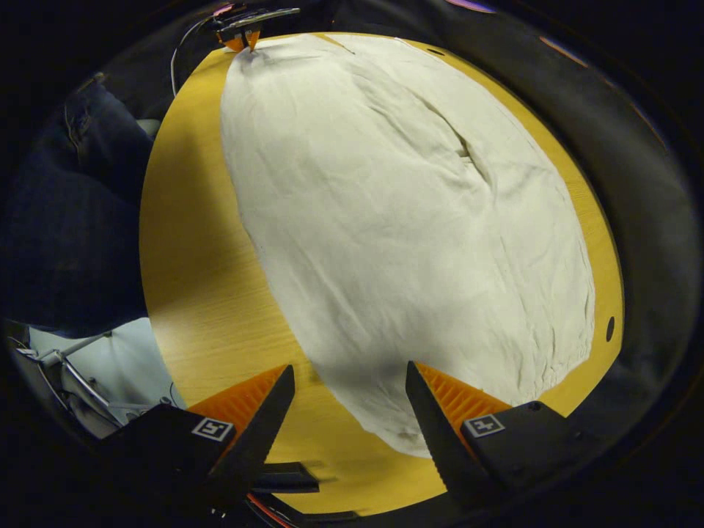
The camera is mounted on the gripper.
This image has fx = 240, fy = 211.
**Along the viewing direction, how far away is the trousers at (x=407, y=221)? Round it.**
17 cm

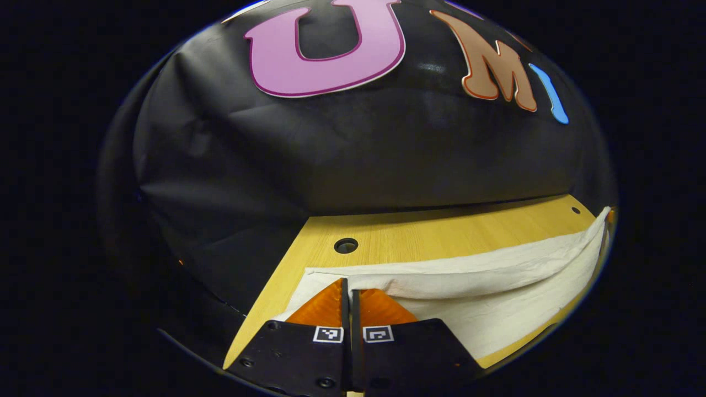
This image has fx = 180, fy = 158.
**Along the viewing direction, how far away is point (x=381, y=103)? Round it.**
17 cm

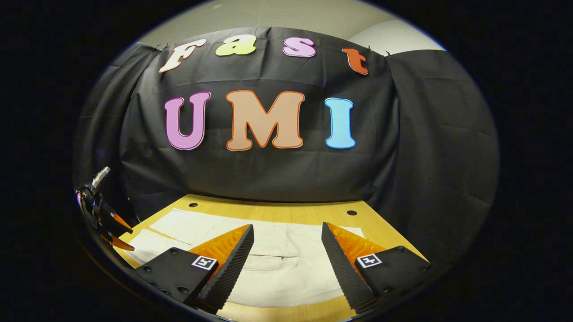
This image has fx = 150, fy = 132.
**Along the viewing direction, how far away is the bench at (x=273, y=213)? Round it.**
62 cm

